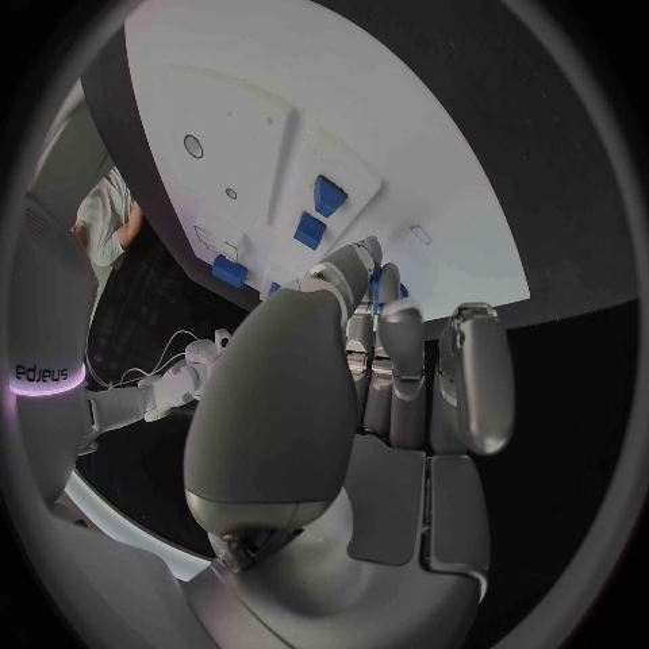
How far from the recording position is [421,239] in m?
0.131

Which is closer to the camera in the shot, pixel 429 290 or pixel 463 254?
pixel 463 254

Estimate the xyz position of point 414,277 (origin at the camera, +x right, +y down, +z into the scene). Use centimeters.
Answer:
(8.7, -3.9, 17.2)

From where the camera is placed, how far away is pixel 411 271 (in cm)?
16.5

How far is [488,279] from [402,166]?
4.54 inches

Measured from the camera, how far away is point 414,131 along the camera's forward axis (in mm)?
70

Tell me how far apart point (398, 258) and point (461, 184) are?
0.083 meters

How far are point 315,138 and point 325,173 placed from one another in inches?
0.79

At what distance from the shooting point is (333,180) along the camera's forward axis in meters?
0.107

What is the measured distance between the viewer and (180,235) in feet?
0.969

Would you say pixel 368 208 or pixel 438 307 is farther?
pixel 438 307

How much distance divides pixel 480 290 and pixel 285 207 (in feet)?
0.636

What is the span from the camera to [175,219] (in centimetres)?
25.0

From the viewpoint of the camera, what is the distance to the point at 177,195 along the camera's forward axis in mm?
167

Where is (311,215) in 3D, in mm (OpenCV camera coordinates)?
(-14, -73, 140)

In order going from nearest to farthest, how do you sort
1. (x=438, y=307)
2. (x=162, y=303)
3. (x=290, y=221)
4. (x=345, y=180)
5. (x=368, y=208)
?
(x=345, y=180) → (x=368, y=208) → (x=290, y=221) → (x=438, y=307) → (x=162, y=303)

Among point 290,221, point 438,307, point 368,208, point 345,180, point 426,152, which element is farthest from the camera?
point 438,307

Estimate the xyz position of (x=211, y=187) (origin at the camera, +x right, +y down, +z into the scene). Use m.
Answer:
(-0.113, -0.108, 0.138)

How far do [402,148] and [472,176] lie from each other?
0.144 ft

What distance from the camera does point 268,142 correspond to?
0.093m

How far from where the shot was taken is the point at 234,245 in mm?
199

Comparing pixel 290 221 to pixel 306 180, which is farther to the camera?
pixel 290 221

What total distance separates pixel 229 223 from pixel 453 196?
231 millimetres
